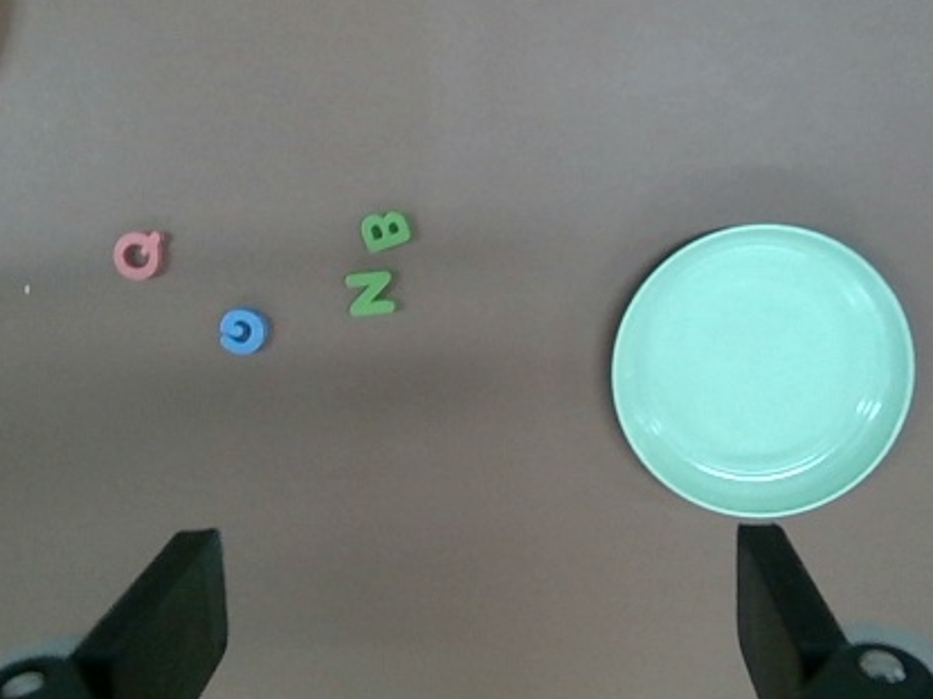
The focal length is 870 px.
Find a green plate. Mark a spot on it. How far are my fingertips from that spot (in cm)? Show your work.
Where the fingertips would meet: at (480, 542), depth ≈ 16.4 cm
Green plate: at (765, 340), depth ≈ 59.3 cm
Ahead = object depth − fingertip depth = 59.3 − 16.4 = 42.9 cm
Right of the fingertips ≈ 16.6 cm
Down from the fingertips ≈ 1.8 cm
Total distance = √(ahead² + right² + down²) = √(42.9² + 16.6² + 1.8²) = 46.0 cm
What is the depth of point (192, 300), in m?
0.609
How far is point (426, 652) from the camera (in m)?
0.625
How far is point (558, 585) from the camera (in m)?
0.617
